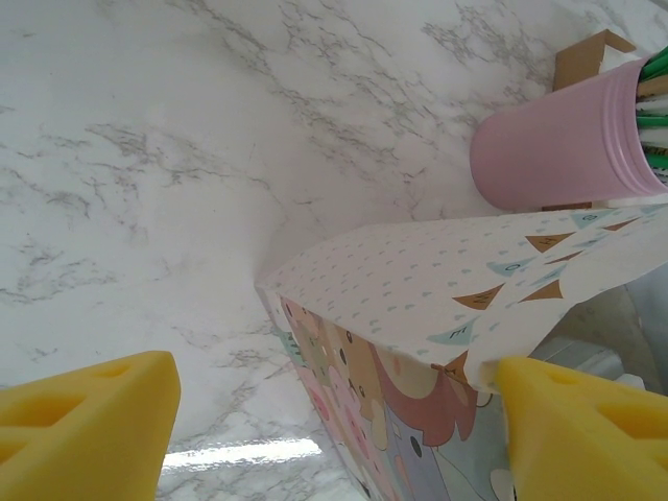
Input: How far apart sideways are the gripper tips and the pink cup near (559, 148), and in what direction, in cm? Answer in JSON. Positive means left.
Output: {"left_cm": -18.2}
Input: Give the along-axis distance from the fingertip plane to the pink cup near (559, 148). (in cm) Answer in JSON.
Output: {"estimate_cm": 26.7}
